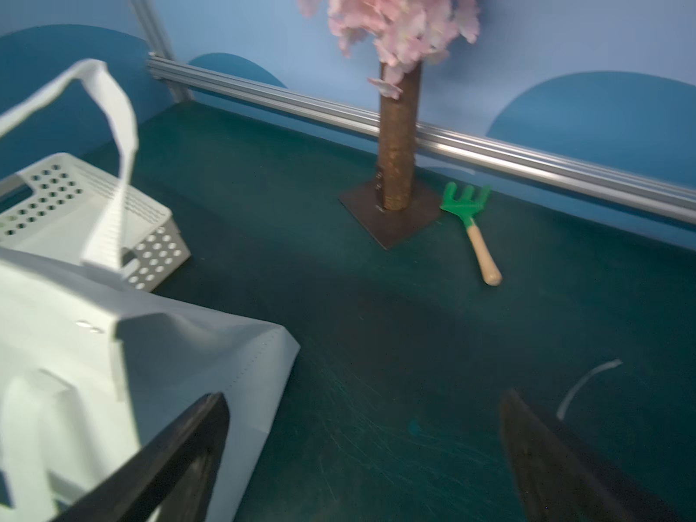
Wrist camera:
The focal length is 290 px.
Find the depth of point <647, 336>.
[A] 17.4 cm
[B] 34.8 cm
B
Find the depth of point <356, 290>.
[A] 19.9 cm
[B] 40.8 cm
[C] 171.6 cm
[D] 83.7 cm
B
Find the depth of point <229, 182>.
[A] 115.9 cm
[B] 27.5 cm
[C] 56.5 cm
C
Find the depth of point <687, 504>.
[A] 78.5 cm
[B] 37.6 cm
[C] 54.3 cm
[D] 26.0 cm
D
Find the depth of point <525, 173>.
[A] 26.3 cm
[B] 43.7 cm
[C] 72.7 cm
B
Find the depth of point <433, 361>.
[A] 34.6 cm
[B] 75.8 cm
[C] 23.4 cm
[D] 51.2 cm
A
